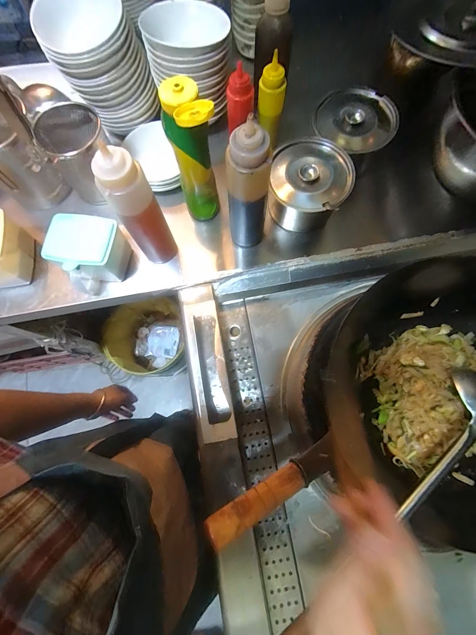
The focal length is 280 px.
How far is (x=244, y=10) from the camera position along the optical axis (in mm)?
604

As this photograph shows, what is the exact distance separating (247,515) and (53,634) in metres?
0.184

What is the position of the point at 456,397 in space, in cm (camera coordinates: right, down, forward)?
(35.2, 12.9, 45.9)

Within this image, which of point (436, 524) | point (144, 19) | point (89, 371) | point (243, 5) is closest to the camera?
point (436, 524)

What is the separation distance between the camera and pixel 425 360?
1.546ft

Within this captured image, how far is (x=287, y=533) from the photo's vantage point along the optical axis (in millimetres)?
481

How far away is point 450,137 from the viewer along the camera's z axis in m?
0.539

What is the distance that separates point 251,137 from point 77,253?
1.075ft

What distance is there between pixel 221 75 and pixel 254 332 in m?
0.494

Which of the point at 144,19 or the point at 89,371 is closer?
the point at 144,19

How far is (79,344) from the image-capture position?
856 mm

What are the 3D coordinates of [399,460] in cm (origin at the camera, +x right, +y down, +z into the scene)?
(25.0, 22.2, 44.2)

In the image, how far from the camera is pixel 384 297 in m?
0.451

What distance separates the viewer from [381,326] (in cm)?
47.9

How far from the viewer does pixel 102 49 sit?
46.0cm

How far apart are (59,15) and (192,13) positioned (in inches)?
9.37

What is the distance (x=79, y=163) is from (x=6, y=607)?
2.171 feet

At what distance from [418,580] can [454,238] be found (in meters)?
0.591

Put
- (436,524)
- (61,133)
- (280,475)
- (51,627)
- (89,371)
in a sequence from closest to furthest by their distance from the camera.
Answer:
1. (51,627)
2. (280,475)
3. (436,524)
4. (61,133)
5. (89,371)

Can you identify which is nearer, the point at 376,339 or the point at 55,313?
the point at 376,339

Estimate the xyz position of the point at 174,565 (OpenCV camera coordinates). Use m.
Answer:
(-0.080, 0.311, 0.357)

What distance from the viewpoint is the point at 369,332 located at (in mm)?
471

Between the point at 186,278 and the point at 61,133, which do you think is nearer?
the point at 186,278
